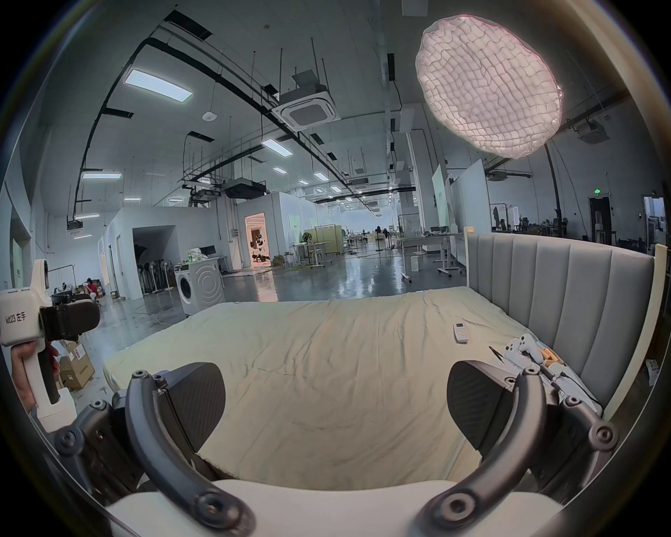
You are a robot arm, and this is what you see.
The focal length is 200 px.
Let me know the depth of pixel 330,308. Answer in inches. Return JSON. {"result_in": 45.1}
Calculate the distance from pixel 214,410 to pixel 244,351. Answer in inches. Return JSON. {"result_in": 31.5}
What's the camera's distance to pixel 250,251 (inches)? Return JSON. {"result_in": 297.5}
